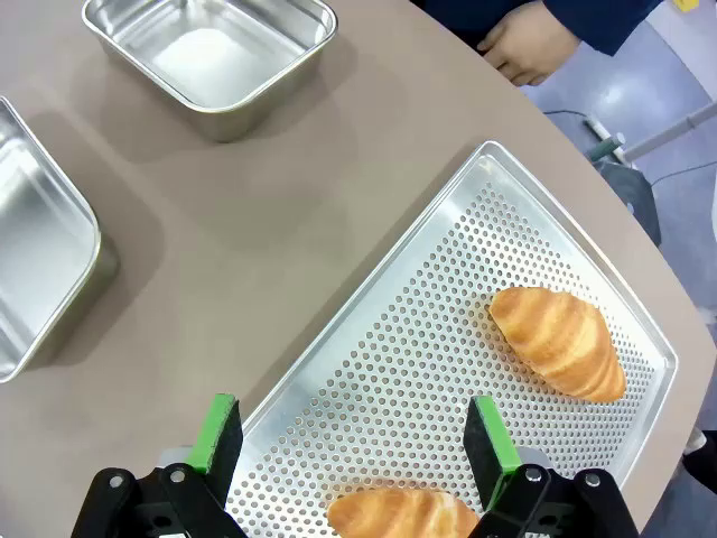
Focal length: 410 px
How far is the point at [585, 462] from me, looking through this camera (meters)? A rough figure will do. 0.29 m
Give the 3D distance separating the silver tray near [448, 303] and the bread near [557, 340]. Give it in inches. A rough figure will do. 3 in
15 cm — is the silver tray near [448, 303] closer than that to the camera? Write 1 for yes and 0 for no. 0
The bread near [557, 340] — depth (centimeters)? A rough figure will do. 25 cm
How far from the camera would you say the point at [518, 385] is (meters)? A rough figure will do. 0.29 m
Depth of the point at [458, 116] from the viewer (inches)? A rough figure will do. 12 in
